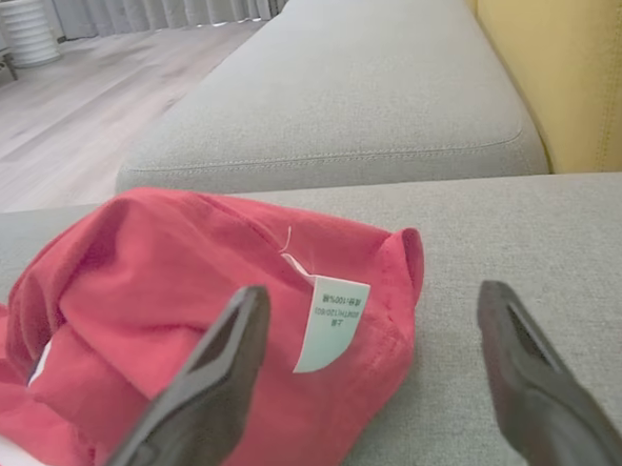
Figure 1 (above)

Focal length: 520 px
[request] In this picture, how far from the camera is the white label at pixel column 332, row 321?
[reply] Looks like 0.19 m.
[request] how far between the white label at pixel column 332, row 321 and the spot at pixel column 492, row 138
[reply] approx 0.49 m
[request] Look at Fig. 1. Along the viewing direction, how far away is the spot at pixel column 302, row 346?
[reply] Close to 0.18 m.
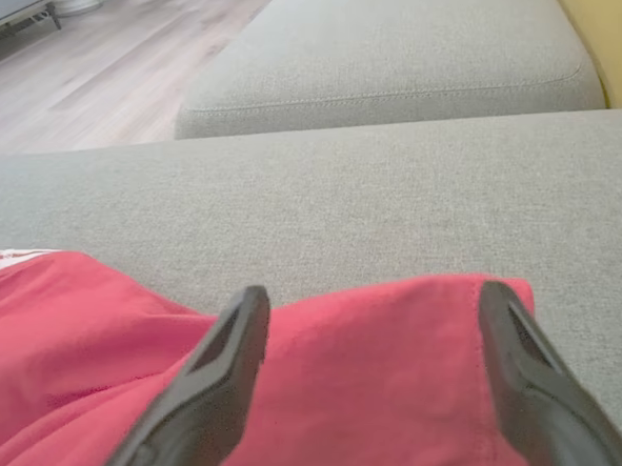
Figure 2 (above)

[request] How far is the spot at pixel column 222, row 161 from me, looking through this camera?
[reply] Around 0.46 m.
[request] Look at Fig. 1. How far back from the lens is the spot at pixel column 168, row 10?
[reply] That's 3.81 m.
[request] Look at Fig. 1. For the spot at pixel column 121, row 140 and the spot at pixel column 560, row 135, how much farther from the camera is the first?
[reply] Estimated 1.28 m.
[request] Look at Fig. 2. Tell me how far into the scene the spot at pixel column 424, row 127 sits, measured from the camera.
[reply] 0.44 m, roughly.
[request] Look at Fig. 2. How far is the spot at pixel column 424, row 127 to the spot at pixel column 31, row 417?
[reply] They're about 0.35 m apart.
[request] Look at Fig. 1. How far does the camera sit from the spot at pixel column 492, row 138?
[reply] Depth: 0.60 m.
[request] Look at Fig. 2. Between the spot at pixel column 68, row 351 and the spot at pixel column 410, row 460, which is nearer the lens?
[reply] The spot at pixel column 410, row 460 is closer.
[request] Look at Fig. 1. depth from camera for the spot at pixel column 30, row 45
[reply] About 3.24 m from the camera.
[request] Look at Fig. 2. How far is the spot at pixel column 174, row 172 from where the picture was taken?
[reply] Maybe 0.45 m.
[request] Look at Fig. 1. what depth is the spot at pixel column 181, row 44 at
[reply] Maybe 3.26 m.
